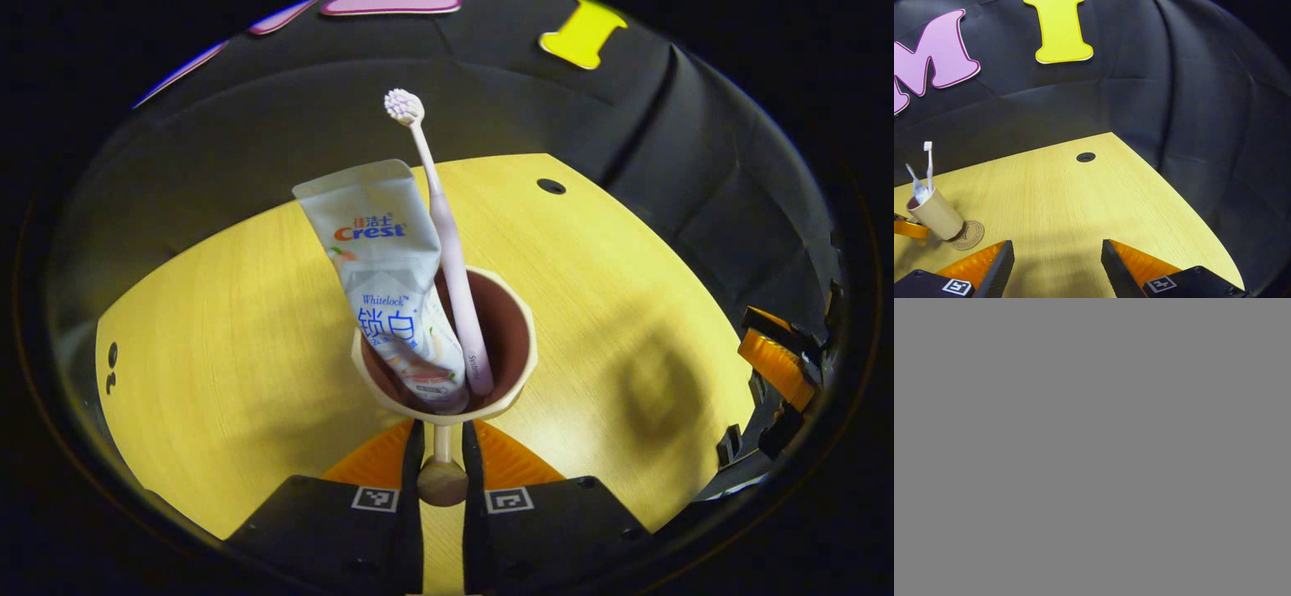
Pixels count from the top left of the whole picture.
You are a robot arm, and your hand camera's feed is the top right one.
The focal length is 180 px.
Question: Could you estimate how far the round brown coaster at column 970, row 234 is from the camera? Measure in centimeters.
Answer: ~23.9 centimeters

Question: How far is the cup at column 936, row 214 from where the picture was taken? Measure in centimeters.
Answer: ~18.8 centimeters

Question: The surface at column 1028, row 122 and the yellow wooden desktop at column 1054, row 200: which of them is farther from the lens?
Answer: The surface at column 1028, row 122

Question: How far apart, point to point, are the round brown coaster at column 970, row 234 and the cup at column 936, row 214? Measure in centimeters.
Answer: ~8.8 centimeters

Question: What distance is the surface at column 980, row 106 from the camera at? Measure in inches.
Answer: ~16.6 inches

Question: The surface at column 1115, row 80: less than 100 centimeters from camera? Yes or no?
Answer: Yes

